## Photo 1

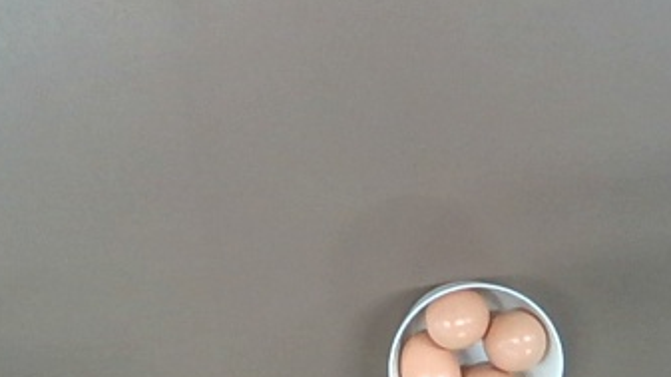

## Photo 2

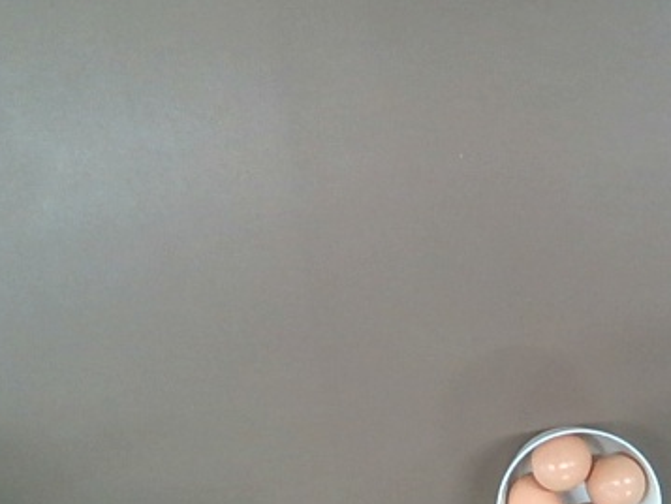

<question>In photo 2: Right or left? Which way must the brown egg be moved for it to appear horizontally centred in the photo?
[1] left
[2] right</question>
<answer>[1] left</answer>
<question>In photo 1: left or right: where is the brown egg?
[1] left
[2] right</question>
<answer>[2] right</answer>
